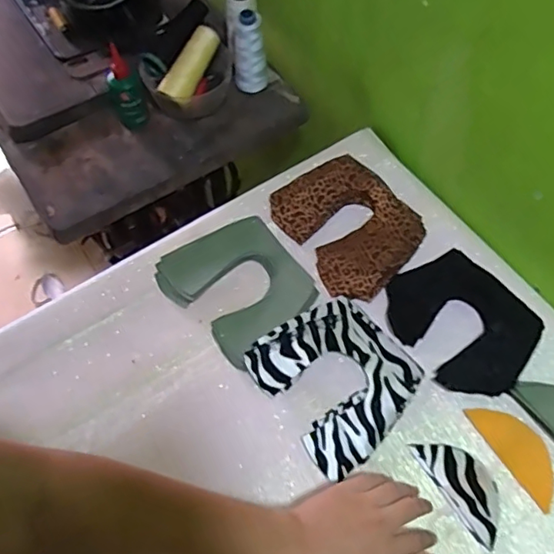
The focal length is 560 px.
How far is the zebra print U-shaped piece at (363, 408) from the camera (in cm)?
58.7
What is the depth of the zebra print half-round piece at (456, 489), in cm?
54.1
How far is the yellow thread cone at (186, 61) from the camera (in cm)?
76.4
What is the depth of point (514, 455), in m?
0.559
